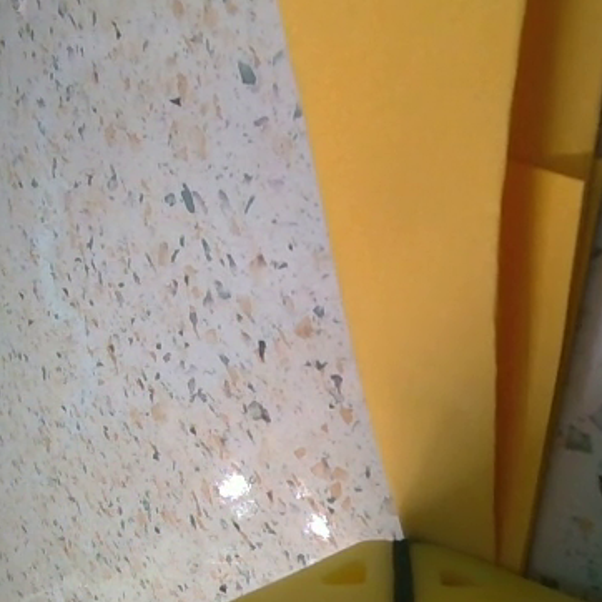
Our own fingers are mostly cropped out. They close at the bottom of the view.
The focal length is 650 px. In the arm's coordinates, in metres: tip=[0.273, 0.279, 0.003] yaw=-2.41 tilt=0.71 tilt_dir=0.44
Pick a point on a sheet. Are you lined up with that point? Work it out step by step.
Sheet: pixel (421, 180)
Going straight down, the gripper lands at: (416, 571)
Offset right in the image: about 0.006 m
Offset up in the image: about 0.056 m
Image right, in the arm's axes = (cos(yaw), sin(yaw)) = (cos(-2.41), sin(-2.41)) = (-0.744, -0.668)
Image up, in the arm's axes = (-sin(yaw), cos(yaw)) = (0.668, -0.744)
Move = offset right * image right + offset up * image up = 0.006 * (-0.744, -0.668) + 0.056 * (0.668, -0.744) = (0.033, -0.046) m
Target = tip + move = (0.273, 0.279) + (0.033, -0.046) = (0.306, 0.233) m
Length of the move = sqrt(0.033^2 + (-0.046)^2) = 0.057 m
Lined up (within 0.02 m)? 0.057 >= 0.02, so no
